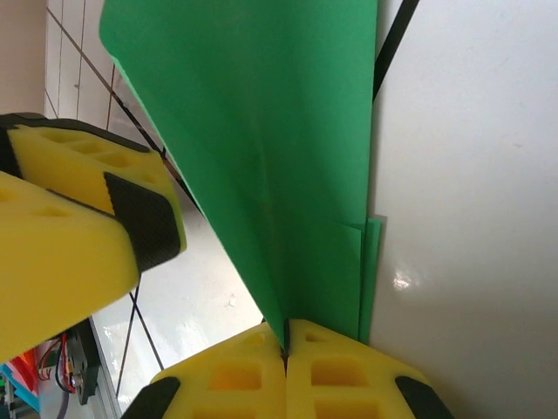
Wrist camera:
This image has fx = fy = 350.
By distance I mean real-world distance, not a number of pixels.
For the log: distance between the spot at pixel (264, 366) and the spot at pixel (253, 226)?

34 mm

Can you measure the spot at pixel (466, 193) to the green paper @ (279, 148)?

45 mm

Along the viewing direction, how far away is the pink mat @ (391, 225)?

no pink mat in this image

